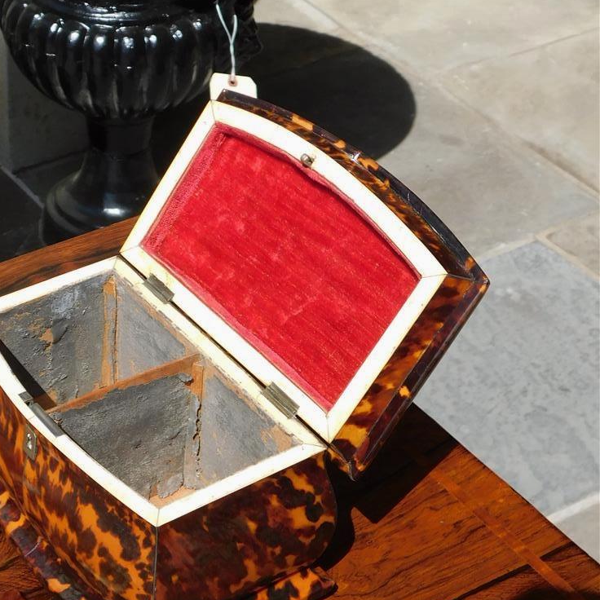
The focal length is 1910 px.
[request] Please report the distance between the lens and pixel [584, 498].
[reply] 162.2 cm
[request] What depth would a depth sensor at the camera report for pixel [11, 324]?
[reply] 108.9 cm
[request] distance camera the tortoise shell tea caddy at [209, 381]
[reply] 108.2 cm
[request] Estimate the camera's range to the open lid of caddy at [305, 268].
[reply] 104.2 cm
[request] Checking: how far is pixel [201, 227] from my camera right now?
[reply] 110.1 cm
